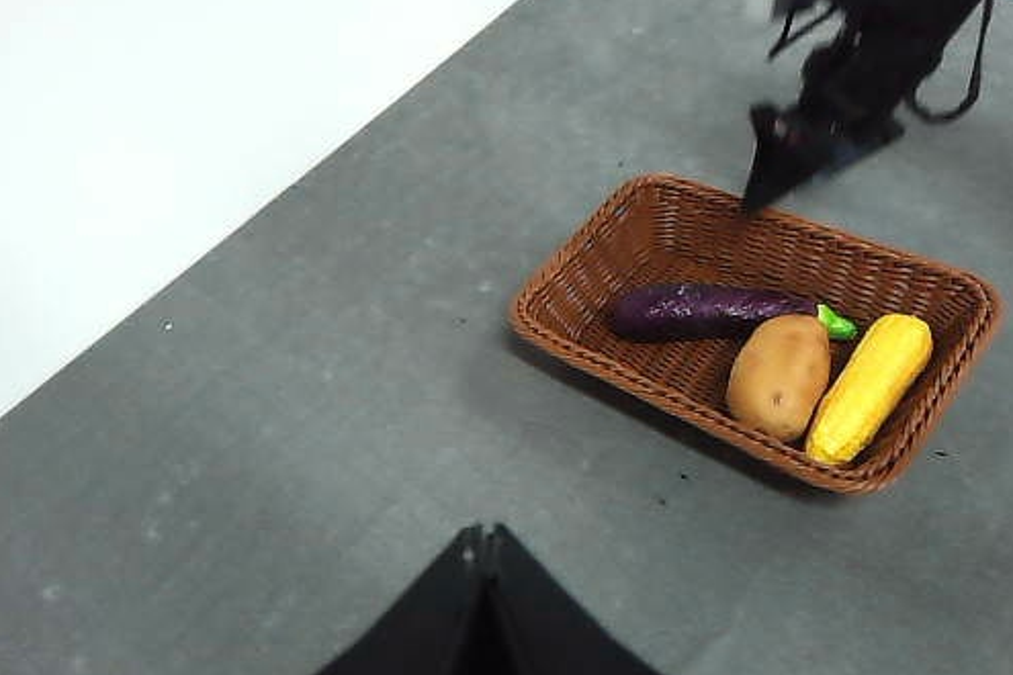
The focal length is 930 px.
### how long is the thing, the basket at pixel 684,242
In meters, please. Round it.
The longest side of the basket at pixel 684,242 is approximately 0.29 m.

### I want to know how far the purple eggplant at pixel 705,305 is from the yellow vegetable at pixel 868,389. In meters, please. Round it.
The yellow vegetable at pixel 868,389 lies at a distance from the purple eggplant at pixel 705,305 of about 0.13 m.

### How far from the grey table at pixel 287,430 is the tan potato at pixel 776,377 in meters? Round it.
As the crow flies, the tan potato at pixel 776,377 to the grey table at pixel 287,430 is 0.38 m.

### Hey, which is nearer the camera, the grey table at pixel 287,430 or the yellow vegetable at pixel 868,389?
When the grey table at pixel 287,430 and the yellow vegetable at pixel 868,389 are compared by distance to the camera, the closer is the yellow vegetable.

